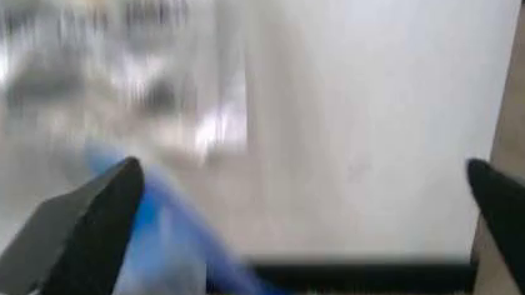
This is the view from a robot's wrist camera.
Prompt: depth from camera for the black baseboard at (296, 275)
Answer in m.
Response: 0.569 m.

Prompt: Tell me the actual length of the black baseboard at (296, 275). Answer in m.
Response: 0.310 m.

